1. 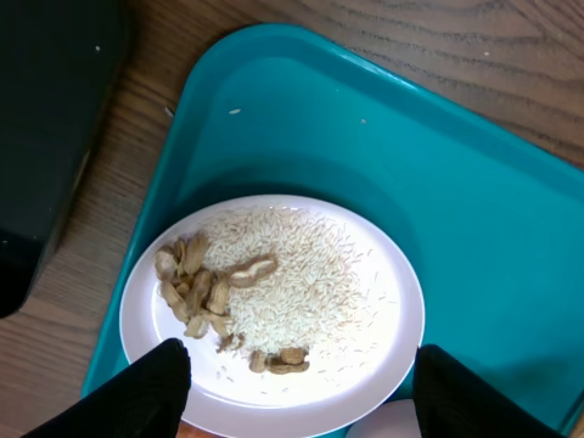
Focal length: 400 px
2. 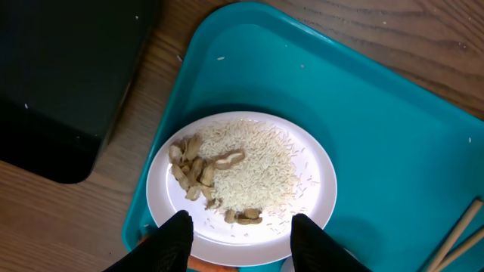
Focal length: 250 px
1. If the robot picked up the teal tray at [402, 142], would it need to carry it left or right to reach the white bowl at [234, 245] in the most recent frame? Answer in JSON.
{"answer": "left"}
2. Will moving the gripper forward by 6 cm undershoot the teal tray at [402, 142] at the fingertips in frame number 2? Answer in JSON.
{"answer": true}
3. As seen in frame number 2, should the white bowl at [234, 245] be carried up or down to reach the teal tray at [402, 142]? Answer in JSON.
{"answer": "up"}
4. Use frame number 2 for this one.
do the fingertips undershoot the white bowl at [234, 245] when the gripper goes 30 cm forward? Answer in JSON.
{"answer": false}
